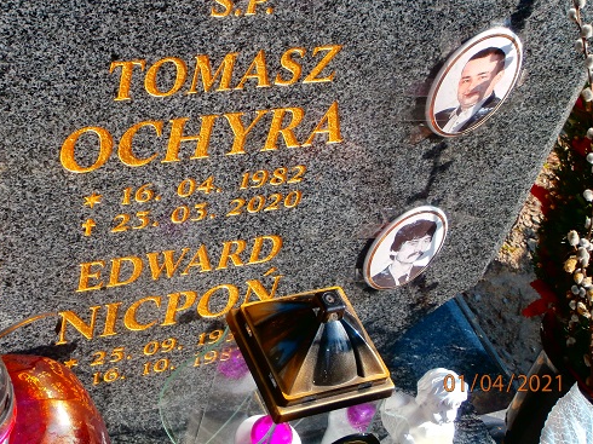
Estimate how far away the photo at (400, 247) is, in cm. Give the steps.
Opposite edges: (368, 285), (442, 210)
Actual size ≈ 10.8 cm
Size in the image = √((442 − 368)² + (285 − 210)²) = 105 px
Focal length ≈ 1050 px
Distance = focal length × actual size / size in the image = 1050 × 10.8 / 105 = 108.0 cm
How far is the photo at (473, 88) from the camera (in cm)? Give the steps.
Opposite edges: (519, 37), (428, 127)
Actual size ≈ 11.4 cm
Size in the image = √((519 − 428)² + (127 − 37)²) = 128 px
Distance = focal length × actual size / size in the image = 1050 × 11.4 / 128 = 93.5 cm
